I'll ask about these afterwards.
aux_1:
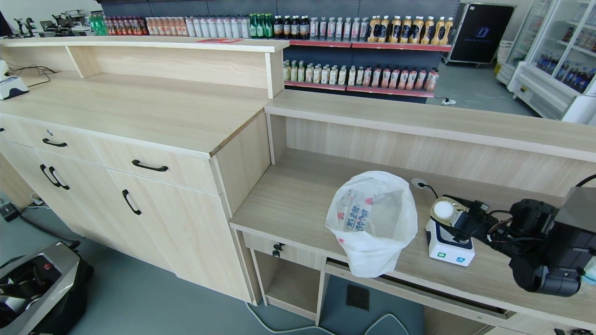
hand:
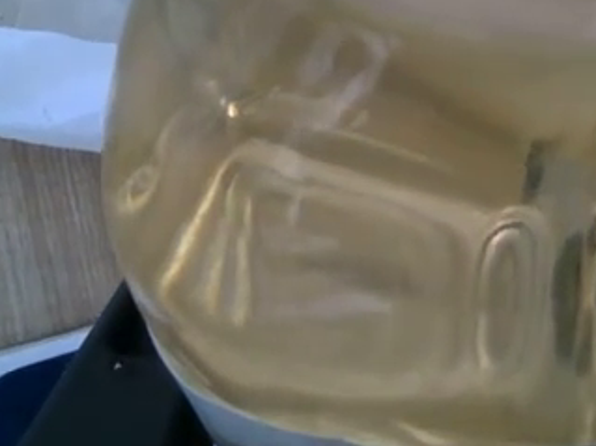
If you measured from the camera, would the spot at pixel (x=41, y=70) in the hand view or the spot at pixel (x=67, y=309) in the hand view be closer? the spot at pixel (x=41, y=70) in the hand view
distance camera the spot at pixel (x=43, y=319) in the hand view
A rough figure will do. 8 in
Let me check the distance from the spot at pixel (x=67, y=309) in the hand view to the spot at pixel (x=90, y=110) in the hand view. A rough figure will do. 3 in
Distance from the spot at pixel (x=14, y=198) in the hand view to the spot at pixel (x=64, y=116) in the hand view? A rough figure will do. 3 in
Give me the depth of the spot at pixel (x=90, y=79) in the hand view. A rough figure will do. 6 in
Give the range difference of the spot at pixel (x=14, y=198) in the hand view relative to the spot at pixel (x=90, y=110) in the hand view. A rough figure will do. 2 in
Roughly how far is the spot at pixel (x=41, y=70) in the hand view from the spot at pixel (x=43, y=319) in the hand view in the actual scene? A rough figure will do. 4 in
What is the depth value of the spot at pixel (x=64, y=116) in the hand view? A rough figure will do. 6 in
